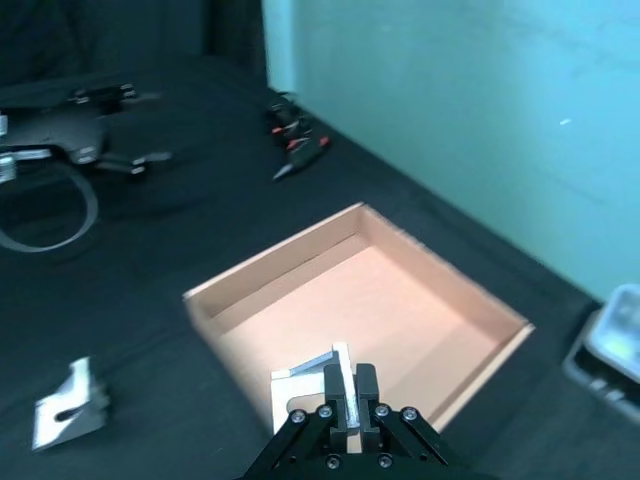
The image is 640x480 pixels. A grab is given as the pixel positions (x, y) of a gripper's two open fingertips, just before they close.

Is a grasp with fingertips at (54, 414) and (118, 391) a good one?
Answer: Yes

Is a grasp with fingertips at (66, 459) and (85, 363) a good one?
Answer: Yes

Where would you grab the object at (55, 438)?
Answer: [[71, 359], [80, 464]]

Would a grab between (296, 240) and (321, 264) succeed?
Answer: Yes

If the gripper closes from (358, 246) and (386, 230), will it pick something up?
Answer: No

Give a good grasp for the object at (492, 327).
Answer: [[201, 372], [247, 345]]

